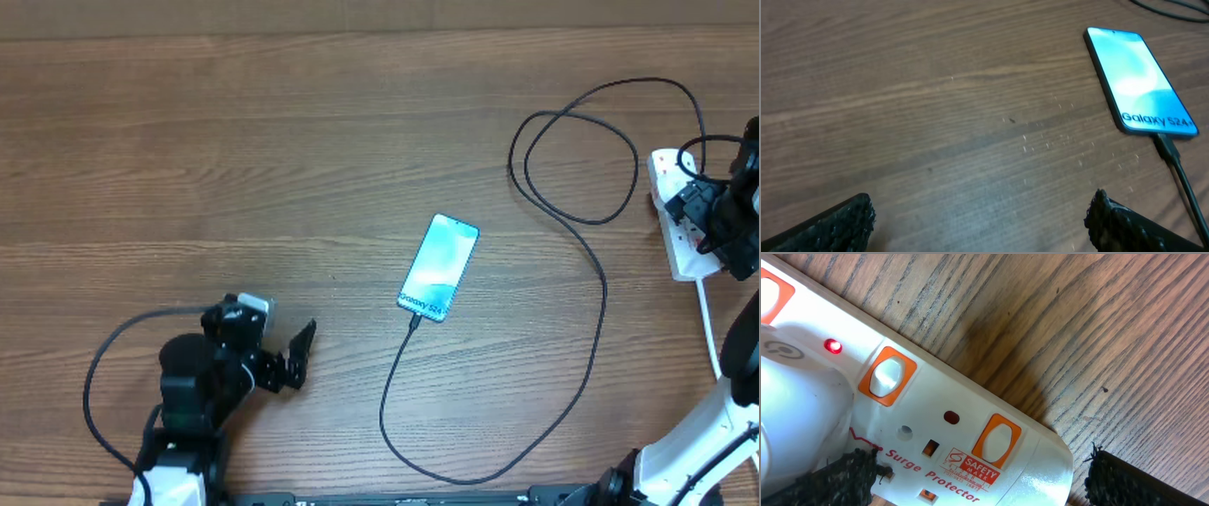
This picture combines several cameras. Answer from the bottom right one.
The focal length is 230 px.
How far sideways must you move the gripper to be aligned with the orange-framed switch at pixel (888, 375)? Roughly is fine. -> left by 40 mm
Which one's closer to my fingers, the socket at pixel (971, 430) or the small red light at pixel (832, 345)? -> the socket
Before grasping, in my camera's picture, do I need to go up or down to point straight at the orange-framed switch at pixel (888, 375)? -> up
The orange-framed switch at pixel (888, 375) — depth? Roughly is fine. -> 95 mm
